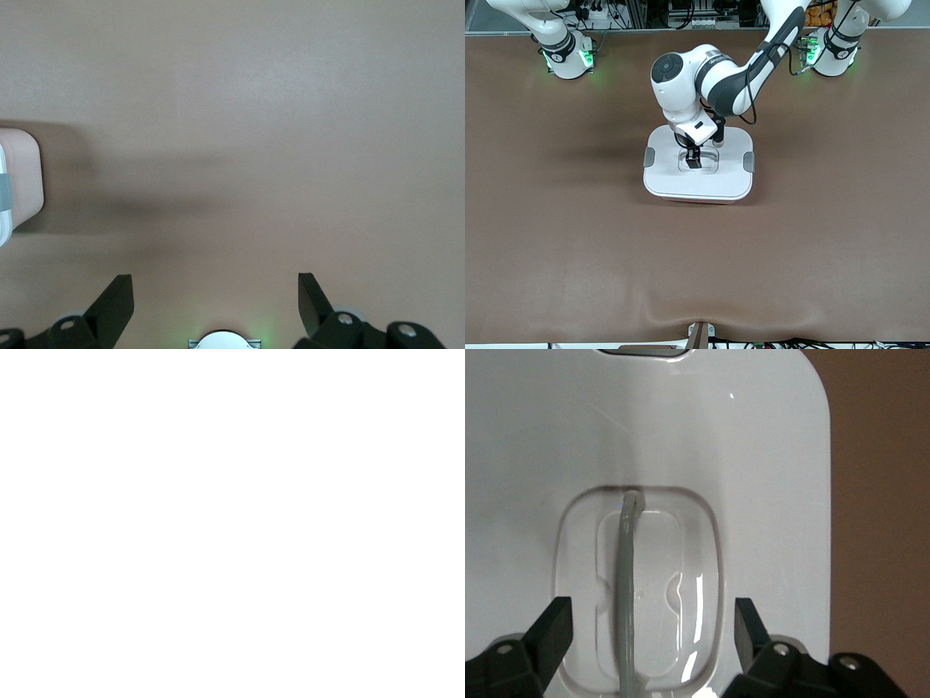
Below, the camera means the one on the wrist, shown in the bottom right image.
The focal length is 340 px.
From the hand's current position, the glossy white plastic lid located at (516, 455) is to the left.
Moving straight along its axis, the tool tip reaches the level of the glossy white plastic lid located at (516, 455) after 24 millimetres.
